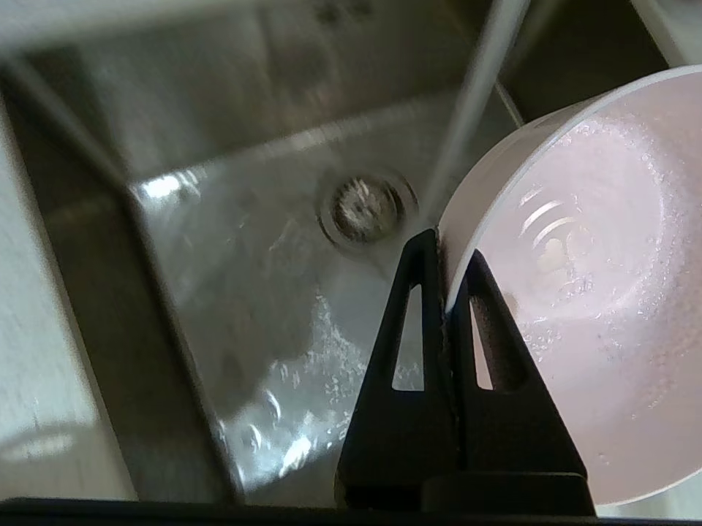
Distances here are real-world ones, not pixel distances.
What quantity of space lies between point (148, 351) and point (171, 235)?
0.157 m

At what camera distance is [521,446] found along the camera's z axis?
72mm

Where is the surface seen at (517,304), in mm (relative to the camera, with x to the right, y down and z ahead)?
(61, 15, 170)

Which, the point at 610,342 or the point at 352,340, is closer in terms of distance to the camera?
the point at 610,342

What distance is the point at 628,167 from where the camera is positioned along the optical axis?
0.156 meters

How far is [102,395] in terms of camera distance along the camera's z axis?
0.292 meters

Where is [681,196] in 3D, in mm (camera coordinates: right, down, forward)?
(116, -23, 157)

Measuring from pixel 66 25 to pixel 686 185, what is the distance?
15.91 inches

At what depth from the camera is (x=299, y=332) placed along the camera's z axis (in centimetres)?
51.6

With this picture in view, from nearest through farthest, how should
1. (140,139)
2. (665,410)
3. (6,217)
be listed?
(665,410) < (6,217) < (140,139)

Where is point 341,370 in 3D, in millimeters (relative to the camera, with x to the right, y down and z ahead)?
(-10, 115, 511)

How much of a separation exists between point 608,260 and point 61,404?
0.296 m

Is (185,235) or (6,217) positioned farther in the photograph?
(185,235)

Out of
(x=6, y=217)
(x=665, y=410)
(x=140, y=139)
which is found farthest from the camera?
(x=140, y=139)

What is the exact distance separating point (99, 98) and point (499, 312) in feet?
1.319

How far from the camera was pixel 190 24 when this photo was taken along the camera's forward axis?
1.209 ft

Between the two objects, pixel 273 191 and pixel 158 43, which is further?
pixel 273 191

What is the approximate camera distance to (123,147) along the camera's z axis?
0.458m

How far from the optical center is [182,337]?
50.1 centimetres

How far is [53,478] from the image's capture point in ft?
0.887

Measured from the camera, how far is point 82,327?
12.06 inches

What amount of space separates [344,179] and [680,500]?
0.435 meters

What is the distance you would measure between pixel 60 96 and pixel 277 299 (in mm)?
261
